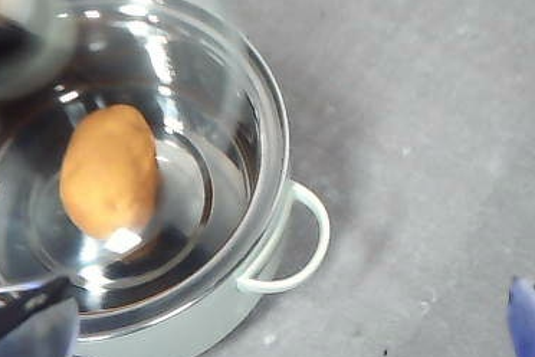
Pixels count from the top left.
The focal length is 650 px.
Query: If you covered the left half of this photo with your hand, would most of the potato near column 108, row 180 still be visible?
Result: no
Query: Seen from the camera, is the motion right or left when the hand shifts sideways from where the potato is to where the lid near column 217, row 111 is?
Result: right
